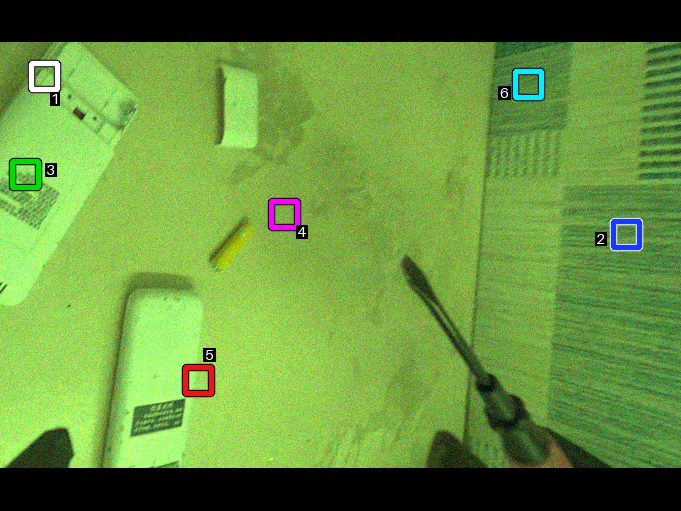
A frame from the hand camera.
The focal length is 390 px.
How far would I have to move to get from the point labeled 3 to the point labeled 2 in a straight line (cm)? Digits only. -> 74.7
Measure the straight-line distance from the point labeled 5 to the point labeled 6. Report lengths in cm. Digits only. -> 71.1
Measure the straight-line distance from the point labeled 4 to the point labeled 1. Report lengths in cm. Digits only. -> 20.5
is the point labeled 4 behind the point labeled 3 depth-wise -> yes
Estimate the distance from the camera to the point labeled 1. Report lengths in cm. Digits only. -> 16.4
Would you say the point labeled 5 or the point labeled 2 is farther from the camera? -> point labeled 2
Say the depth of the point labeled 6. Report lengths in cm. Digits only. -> 73.6
